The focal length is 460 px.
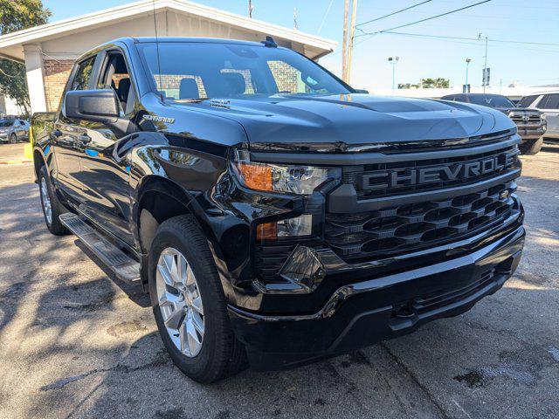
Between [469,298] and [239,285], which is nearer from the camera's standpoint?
[239,285]

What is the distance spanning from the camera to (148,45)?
328cm

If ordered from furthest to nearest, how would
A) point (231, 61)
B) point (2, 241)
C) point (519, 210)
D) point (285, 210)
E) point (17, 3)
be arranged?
point (17, 3) > point (2, 241) > point (231, 61) > point (519, 210) > point (285, 210)

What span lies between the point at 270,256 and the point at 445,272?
0.84 meters

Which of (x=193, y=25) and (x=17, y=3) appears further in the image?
(x=17, y=3)

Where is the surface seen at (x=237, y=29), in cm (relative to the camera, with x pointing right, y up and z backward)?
(-141, 600, -1541)

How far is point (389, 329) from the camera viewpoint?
81.0 inches

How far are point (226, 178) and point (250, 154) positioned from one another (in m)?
0.15

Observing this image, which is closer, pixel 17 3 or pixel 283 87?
pixel 283 87

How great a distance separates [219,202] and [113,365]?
137cm

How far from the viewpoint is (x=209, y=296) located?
6.95 ft

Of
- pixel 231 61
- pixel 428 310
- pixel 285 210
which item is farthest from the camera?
pixel 231 61

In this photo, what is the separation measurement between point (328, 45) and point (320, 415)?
14.8 m

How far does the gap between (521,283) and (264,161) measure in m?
2.96

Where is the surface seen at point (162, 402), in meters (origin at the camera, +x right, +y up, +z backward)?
(-0.59, -0.98, -2.35)

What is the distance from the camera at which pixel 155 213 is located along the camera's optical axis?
273 centimetres

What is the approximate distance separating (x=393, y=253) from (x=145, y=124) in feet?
5.32

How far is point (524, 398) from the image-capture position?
2.34 meters

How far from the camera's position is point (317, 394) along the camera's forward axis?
2396 millimetres

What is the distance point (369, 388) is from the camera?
244cm

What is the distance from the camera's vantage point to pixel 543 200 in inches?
277

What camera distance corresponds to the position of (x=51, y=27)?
1398 cm

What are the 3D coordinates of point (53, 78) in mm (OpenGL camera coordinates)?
(-7326, 4266, -15016)
